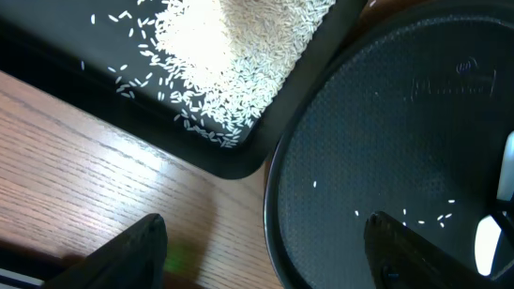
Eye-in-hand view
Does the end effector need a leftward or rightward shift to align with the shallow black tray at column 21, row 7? Left
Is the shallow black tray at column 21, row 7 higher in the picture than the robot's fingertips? Yes
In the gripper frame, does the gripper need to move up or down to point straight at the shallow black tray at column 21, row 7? Up
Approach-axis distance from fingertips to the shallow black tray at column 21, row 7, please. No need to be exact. Around 15cm
